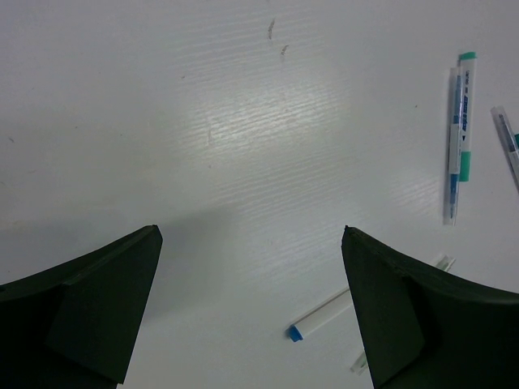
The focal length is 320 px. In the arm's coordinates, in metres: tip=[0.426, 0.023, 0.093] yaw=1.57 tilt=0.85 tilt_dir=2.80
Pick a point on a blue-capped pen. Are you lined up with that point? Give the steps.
Blue-capped pen: at (324, 316)
Where the gripper would land if lowered straight down: (211, 212)
Offset right in the picture ≈ 0.097 m
Offset up in the picture ≈ -0.098 m
Picture right, in the arm's axes = (cos(yaw), sin(yaw)) = (cos(1.57), sin(1.57)) = (0.001, 1.000)
Picture up, in the arm's axes = (-sin(yaw), cos(yaw)) = (-1.000, 0.001)
Move = offset right × picture right + offset up × picture up = 0.097 × (0.001, 1.000) + (-0.098) × (-1.000, 0.001) = (0.098, 0.097) m
Goal = tip + move = (0.426, 0.023) + (0.098, 0.097) = (0.524, 0.120) m
Distance to move = √(0.098² + 0.097²) = 0.138 m
Lined up (within 0.02 m)? 0.138 ≥ 0.02, so no
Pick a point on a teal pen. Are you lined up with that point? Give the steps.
Teal pen: at (456, 134)
Where the gripper would land if lowered straight down: (211, 212)
Offset right in the picture ≈ 0.239 m
Offset up in the picture ≈ 0.061 m
Picture right, in the arm's axes = (cos(yaw), sin(yaw)) = (cos(1.57), sin(1.57)) = (0.001, 1.000)
Picture up, in the arm's axes = (-sin(yaw), cos(yaw)) = (-1.000, 0.001)
Move = offset right × picture right + offset up × picture up = 0.239 × (0.001, 1.000) + 0.061 × (-1.000, 0.001) = (-0.061, 0.239) m
Goal = tip + move = (0.426, 0.023) + (-0.061, 0.239) = (0.365, 0.262) m
Distance to move = √((-0.061)² + 0.239²) = 0.247 m
Lined up (within 0.02 m)? 0.247 ≥ 0.02, so no
